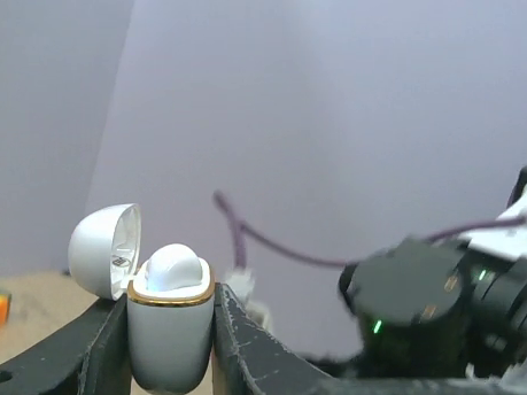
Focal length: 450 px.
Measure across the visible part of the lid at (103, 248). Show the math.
Physical span ≈ 2.4 cm
Edges: (99, 296), (107, 208)
Apparent span = √((107 - 99)² + (296 - 208)²) = 88 px
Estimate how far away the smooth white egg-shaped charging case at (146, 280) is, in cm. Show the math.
Physical span ≈ 5.1 cm
Edges: (102, 209), (204, 374)
Apparent span = √((204 - 102)² + (374 - 209)²) = 194 px
Distance from the camera = focal length · physical span / apparent span = 450 · 5.1 / 194 = 11.8 cm
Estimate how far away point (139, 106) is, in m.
0.96
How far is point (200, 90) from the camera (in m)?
0.90
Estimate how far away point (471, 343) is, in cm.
28.4
